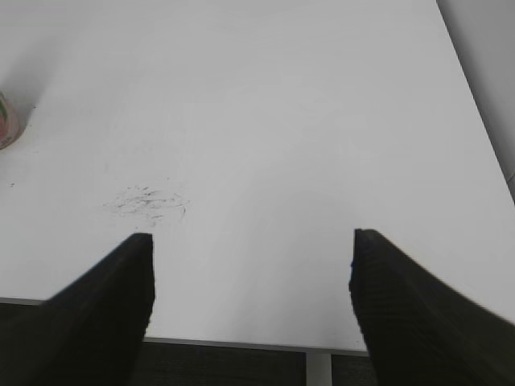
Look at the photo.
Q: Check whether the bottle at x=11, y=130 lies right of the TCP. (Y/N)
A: N
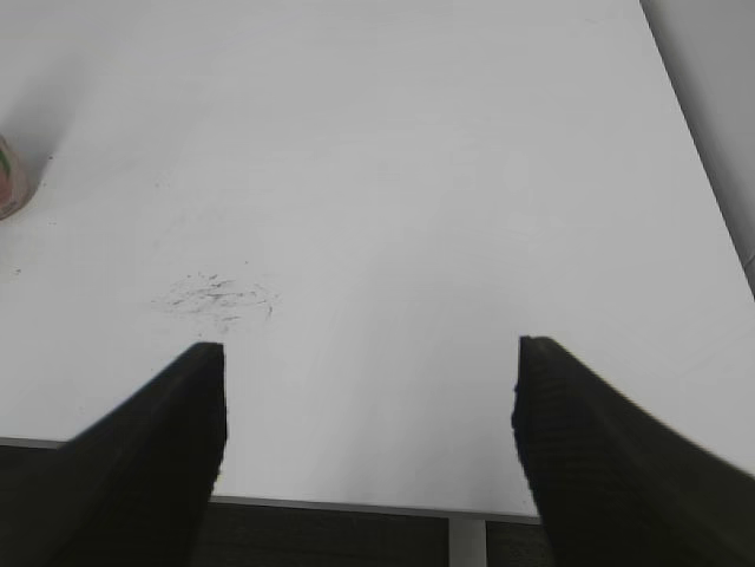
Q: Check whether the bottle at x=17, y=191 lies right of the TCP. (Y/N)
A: N
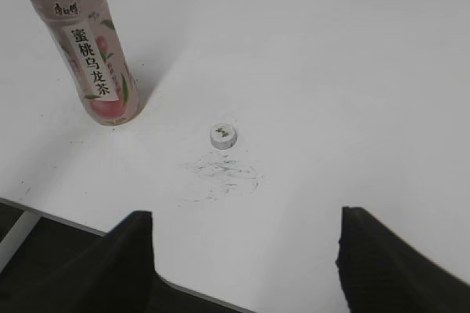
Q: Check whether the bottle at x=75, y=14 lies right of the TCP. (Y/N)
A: N
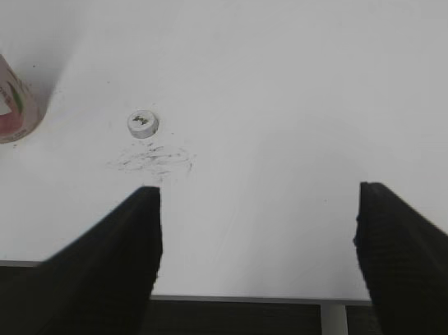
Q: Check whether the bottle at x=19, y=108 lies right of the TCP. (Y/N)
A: N
